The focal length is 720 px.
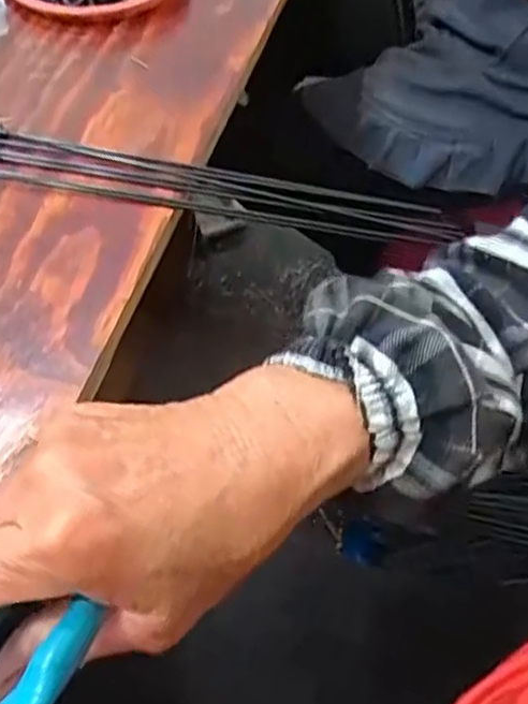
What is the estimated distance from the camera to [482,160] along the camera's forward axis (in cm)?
78.9

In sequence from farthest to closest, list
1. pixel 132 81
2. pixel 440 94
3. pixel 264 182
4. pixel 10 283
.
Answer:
pixel 440 94
pixel 132 81
pixel 264 182
pixel 10 283

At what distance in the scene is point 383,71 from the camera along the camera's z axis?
30.32 inches

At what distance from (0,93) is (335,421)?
39.2 cm

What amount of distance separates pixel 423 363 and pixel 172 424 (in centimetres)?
9.1

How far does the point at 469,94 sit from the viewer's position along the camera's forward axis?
2.505 ft

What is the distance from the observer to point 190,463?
0.224 metres

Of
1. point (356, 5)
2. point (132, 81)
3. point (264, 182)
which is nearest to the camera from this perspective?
point (264, 182)

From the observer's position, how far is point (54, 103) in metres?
0.505

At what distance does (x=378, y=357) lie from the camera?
0.257m

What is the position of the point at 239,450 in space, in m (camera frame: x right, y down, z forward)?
(-0.008, 0.032, 0.232)

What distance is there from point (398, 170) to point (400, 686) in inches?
22.56

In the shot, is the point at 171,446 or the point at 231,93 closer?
the point at 171,446

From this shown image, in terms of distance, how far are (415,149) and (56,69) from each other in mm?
426

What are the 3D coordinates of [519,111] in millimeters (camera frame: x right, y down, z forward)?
(272, -256, 761)

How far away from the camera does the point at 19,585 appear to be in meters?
0.203

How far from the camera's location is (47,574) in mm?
200

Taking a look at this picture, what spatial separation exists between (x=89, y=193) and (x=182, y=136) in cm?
8.4

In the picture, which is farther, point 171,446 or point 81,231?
point 81,231

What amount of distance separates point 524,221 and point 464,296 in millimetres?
44

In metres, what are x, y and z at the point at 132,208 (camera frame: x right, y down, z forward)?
(-0.081, -0.089, 0.440)

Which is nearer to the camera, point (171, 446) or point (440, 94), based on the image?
point (171, 446)

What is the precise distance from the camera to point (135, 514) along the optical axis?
0.681 ft
